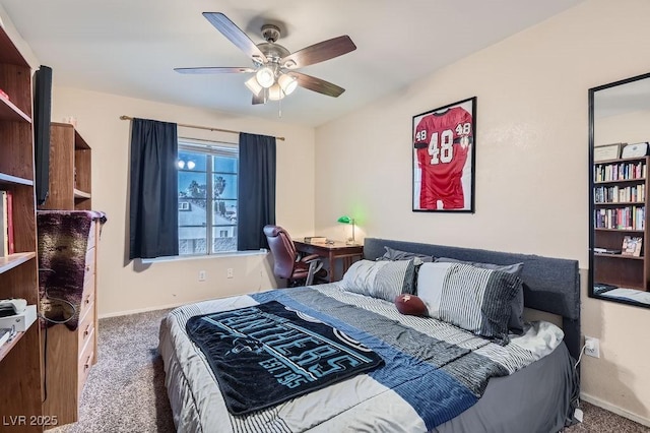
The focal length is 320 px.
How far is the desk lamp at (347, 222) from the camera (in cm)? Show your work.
Opposite edges: (340, 216), (354, 243)
Actual size: about 38.5 cm
Size in pixels = sqrt((354 - 340)^2 + (243 - 216)^2) = 30 px
Distance = focal length * actual size / size in pixels = 320 * 38.5 / 30 = 410.7 cm
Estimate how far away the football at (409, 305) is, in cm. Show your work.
Opposite edges: (395, 303), (426, 307)
Actual size: about 21.7 cm
Size in pixels = sqrt((426 - 395)^2 + (307 - 303)^2) = 31 px
Distance = focal length * actual size / size in pixels = 320 * 21.7 / 31 = 224.0 cm
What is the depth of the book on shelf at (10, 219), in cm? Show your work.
Opposite edges: (9, 192), (11, 254)
Actual size: about 27.3 cm
Size in pixels = sqrt((11 - 9)^2 + (254 - 192)^2) = 62 px
Distance = focal length * actual size / size in pixels = 320 * 27.3 / 62 = 140.9 cm
